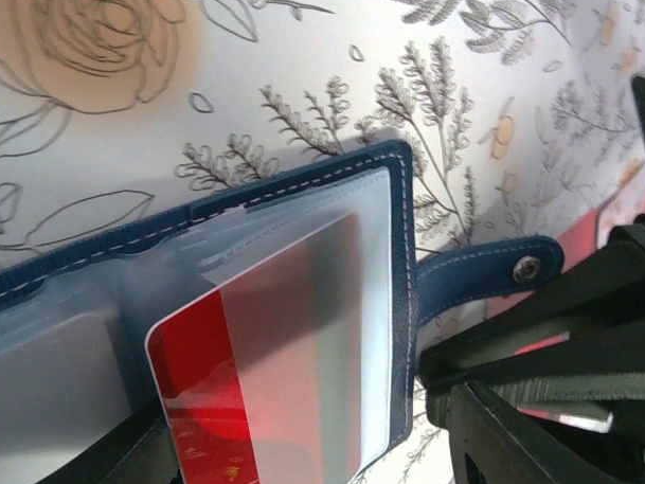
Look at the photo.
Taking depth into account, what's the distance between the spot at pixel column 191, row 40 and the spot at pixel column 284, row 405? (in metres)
~0.076 m

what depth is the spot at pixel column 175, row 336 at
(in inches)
~3.0 in

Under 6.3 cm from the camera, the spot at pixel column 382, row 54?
no

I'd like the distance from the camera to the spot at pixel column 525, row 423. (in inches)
~2.8 in

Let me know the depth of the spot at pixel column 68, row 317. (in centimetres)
~7.1 cm

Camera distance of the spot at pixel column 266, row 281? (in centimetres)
~8.6 cm

